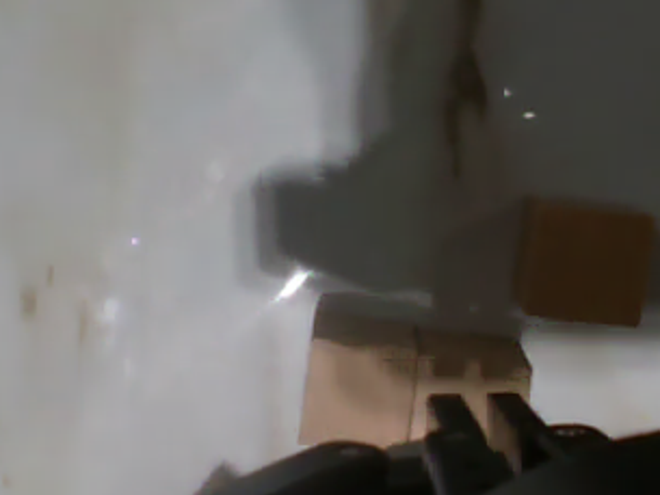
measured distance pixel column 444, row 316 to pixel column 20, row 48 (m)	0.147
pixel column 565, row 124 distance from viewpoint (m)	0.280
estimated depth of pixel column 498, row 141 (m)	0.281
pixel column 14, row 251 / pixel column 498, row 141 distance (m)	0.147
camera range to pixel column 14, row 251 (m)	0.292
